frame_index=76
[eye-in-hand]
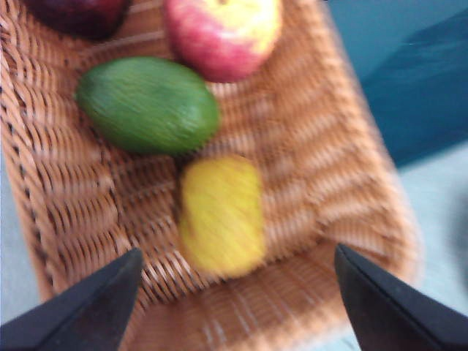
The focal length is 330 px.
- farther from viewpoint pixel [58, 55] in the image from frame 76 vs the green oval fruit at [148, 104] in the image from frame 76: Pixel [58, 55] in the image from frame 76
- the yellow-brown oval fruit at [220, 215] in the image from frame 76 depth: 184 mm
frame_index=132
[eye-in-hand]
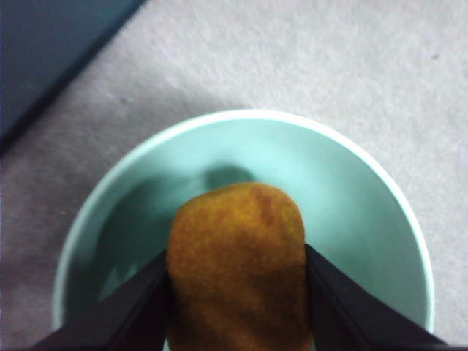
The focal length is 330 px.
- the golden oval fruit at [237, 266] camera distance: 100 mm
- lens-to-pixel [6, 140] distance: 154 mm
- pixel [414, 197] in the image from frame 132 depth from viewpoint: 182 mm
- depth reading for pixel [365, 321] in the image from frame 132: 74 mm
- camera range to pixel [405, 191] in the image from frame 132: 182 mm
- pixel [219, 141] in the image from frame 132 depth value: 128 mm
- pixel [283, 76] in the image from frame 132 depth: 182 mm
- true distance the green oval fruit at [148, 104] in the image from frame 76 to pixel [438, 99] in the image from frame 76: 237 mm
